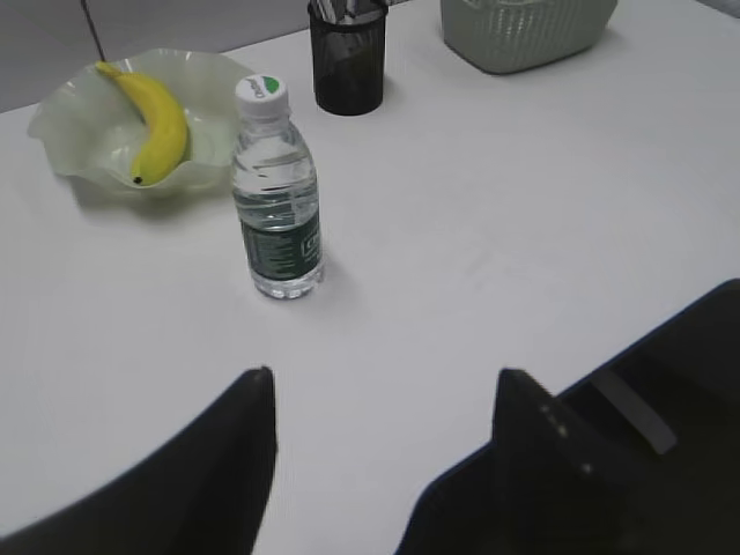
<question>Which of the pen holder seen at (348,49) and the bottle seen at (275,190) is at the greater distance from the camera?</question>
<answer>pen holder</answer>
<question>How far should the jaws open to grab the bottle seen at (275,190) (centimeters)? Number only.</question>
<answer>5.5</answer>
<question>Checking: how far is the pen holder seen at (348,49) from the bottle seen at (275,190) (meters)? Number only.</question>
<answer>0.263</answer>
